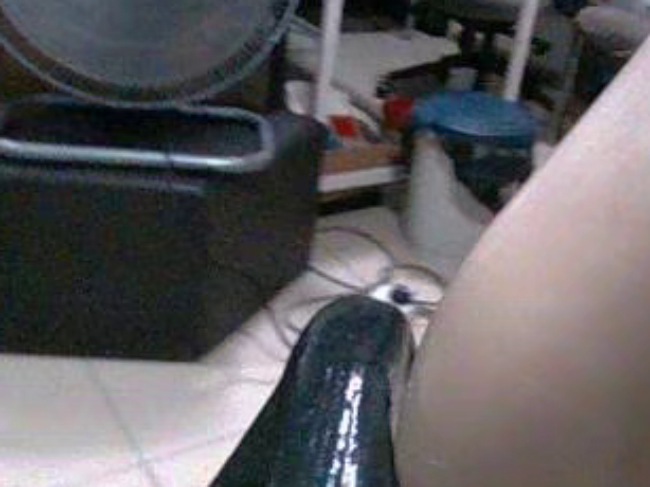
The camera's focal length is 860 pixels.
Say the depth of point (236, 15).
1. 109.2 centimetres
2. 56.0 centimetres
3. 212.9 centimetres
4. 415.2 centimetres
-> 1
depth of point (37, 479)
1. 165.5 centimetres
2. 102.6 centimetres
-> 2
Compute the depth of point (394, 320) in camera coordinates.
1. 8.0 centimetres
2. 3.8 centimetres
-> 1
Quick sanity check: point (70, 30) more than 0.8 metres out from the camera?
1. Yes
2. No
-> 1
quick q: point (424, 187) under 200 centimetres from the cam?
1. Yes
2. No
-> 1
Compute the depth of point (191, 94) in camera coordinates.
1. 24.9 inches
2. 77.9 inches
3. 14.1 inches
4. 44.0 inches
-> 4
